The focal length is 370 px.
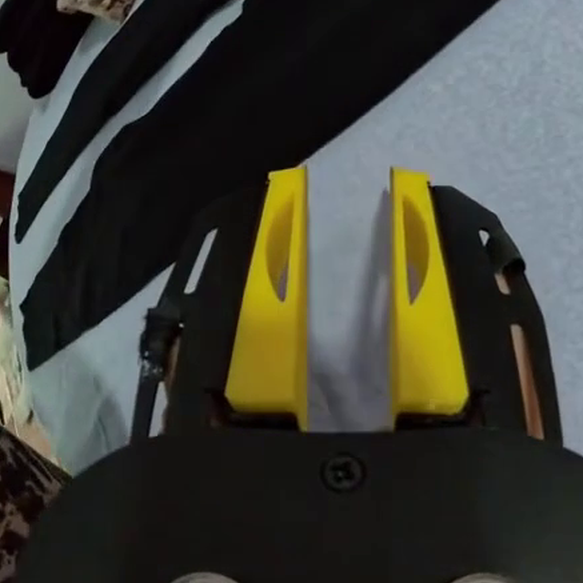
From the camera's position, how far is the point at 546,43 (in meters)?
0.14

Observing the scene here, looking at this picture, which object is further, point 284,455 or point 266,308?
point 266,308

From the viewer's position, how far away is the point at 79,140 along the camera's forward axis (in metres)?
0.53

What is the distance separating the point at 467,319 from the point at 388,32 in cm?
21.1

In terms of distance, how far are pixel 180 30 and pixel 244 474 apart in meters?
0.47

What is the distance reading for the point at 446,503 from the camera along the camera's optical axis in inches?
1.90

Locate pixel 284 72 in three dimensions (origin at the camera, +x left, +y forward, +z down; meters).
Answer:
(0.009, 0.242, -0.159)

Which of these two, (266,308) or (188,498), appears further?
(266,308)

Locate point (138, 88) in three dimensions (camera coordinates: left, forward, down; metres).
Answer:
(0.217, 0.429, -0.256)

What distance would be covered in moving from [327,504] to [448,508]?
0.02 meters

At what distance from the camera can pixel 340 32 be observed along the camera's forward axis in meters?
0.21

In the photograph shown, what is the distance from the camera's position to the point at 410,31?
7.29 inches

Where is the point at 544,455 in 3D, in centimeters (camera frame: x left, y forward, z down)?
(-3.8, 4.9, 2.9)

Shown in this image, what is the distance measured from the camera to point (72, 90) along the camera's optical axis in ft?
2.04

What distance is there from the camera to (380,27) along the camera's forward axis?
0.20 m

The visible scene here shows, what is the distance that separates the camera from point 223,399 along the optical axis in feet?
0.24

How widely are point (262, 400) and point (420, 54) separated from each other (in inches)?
8.58

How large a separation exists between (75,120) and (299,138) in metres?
0.51

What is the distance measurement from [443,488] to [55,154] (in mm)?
761

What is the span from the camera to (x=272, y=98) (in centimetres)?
24.9
